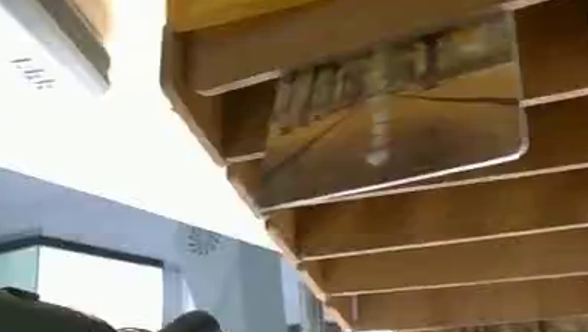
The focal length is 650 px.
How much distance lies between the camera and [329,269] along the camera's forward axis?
238 millimetres

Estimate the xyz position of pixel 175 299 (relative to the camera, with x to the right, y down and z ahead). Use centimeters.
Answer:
(-76.4, 87.0, 416.6)

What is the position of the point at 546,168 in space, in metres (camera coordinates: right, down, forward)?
(0.068, 0.001, 0.174)

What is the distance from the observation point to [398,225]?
0.693ft

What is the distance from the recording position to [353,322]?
25.5 cm

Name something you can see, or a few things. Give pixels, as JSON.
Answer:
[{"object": "card", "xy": [398, 111]}, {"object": "rack", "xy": [557, 201]}]

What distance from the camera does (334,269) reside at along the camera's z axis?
237mm

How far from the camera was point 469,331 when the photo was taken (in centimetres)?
24.3

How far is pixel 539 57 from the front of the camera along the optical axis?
159 millimetres

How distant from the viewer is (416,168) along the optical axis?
12.5cm

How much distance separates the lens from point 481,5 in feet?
0.464
